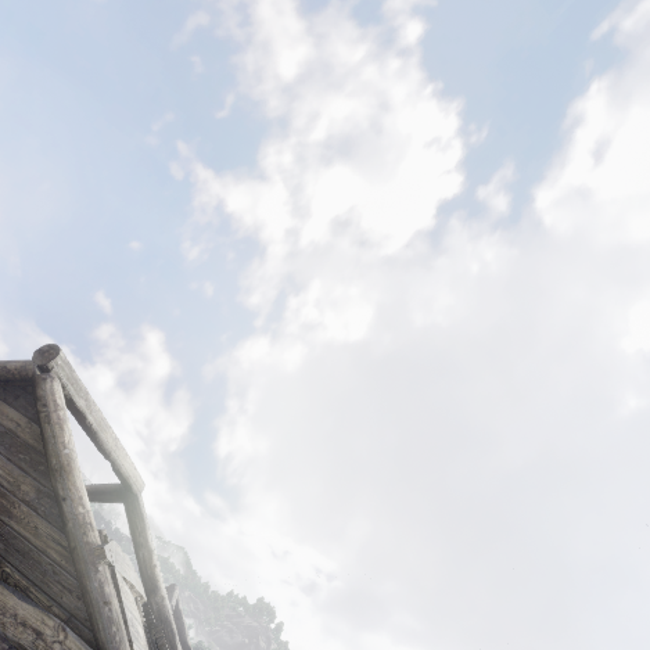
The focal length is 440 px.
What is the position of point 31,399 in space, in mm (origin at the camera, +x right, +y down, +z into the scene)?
(-4665, 1213, 6559)

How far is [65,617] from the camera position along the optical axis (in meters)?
4.73

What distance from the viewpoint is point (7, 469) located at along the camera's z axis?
19.0ft

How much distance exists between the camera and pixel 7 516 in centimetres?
538

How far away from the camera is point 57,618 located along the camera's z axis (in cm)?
466

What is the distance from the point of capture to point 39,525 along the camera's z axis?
5.35m

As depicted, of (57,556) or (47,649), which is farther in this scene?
(57,556)

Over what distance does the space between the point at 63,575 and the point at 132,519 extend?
512 centimetres

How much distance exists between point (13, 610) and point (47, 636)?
0.53 meters

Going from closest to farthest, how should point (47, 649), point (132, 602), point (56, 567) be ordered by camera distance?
point (47, 649)
point (56, 567)
point (132, 602)

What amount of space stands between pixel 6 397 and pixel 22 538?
2.36 metres

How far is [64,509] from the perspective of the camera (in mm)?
5448

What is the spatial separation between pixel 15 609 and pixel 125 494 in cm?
573

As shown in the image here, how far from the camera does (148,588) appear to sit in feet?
28.9

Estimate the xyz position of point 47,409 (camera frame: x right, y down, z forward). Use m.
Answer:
(-4.22, 1.31, 6.30)

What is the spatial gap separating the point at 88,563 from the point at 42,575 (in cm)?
57

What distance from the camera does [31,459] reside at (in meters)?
5.93

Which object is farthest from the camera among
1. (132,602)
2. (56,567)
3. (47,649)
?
(132,602)

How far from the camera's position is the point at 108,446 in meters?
8.69

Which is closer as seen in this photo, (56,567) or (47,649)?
(47,649)

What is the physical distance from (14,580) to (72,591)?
2.43ft

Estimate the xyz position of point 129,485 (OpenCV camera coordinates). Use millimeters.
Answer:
(-4671, 3850, 9864)
